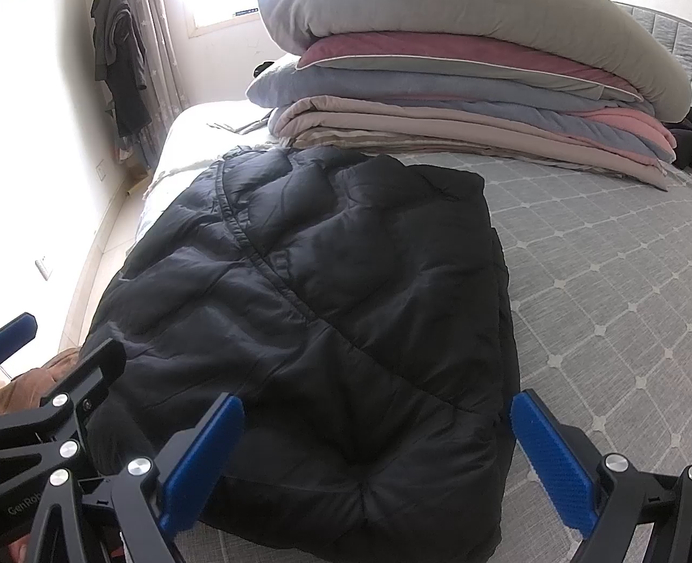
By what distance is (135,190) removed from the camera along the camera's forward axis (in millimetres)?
1606

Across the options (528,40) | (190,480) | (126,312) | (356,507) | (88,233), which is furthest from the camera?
(88,233)

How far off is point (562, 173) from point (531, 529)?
0.537 m

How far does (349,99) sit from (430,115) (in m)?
0.150

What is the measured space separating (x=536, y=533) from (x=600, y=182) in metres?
0.570

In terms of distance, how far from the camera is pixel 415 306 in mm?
170

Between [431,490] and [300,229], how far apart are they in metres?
0.175

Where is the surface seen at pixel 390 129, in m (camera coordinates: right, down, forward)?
(0.075, -0.268, 0.540)

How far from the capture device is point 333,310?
0.174m

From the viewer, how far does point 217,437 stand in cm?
9.3

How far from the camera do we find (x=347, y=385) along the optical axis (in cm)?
15.2

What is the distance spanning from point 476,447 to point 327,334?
90 mm

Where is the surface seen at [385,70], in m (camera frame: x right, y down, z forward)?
(0.064, -0.385, 0.514)

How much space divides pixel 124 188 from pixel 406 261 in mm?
1905

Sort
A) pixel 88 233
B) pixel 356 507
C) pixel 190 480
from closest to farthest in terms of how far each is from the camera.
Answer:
1. pixel 190 480
2. pixel 356 507
3. pixel 88 233

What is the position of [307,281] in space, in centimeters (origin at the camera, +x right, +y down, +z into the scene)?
(-2.1, 0.0, 18.5)

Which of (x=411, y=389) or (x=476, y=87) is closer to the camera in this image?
(x=411, y=389)

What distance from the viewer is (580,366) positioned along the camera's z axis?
207mm

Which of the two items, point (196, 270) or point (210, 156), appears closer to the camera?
point (196, 270)

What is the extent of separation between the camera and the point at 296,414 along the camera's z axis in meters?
0.148

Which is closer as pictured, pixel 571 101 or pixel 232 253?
pixel 232 253

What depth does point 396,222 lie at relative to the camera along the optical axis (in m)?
0.210

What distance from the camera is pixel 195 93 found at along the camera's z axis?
1482mm
